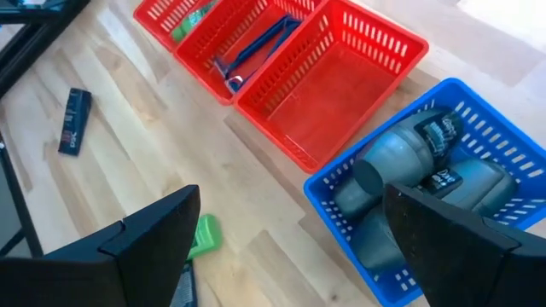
Carrying the red basket at <328, 78> to the blue basket at <493, 141> means a horizontal move to the right in the frame.
the depth move for the red basket at <328, 78> to reach the blue basket at <493, 141>, relative to the camera, is closer
The way the red basket at <328, 78> must go, vertically in the frame, to land at the blue basket at <493, 141> is down.
